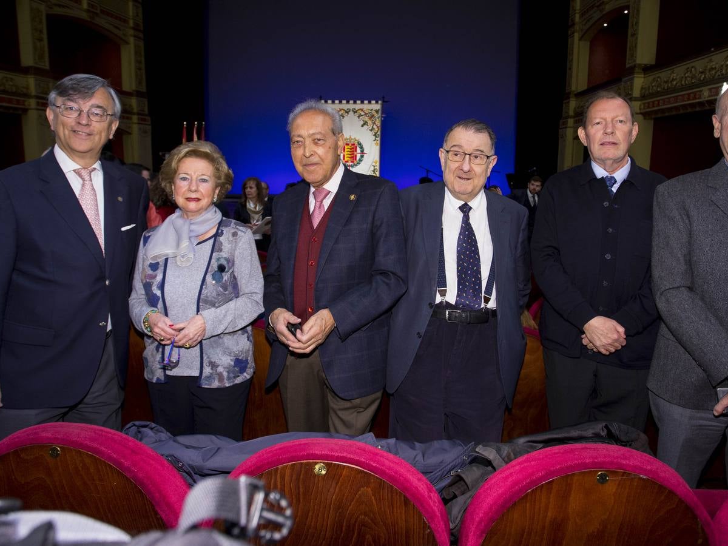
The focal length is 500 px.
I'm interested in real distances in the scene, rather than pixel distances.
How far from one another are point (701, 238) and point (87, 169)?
1.85 meters

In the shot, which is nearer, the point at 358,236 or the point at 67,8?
the point at 358,236

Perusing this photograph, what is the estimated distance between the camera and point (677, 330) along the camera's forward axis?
4.49 feet

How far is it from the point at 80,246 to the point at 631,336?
68.1 inches

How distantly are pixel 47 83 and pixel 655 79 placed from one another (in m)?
11.4

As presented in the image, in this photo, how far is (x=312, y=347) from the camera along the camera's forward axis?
5.11 ft

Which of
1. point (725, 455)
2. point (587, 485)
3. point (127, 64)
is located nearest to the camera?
point (587, 485)

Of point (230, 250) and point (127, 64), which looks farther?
point (127, 64)

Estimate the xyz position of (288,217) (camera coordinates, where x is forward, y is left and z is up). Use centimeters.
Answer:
(175, 26, 19)

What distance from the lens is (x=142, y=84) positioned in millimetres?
12456

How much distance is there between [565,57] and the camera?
1166 centimetres

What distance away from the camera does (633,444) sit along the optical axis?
3.80 feet

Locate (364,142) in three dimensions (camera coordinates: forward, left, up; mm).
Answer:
(11265, -24, 2946)

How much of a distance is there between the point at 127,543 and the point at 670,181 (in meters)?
1.62

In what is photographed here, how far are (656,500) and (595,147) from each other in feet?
4.02

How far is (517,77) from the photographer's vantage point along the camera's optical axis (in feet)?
37.0

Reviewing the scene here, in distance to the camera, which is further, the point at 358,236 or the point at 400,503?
the point at 358,236

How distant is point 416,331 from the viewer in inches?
65.5

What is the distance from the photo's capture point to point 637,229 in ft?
5.29

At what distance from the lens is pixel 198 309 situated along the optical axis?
5.30ft

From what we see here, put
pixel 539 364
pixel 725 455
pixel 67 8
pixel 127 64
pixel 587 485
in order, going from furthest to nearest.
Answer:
pixel 127 64 > pixel 67 8 > pixel 539 364 > pixel 725 455 > pixel 587 485

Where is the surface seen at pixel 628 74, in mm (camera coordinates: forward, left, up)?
(9287, -5090, 3813)

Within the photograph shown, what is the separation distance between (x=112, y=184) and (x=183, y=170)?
0.72 feet
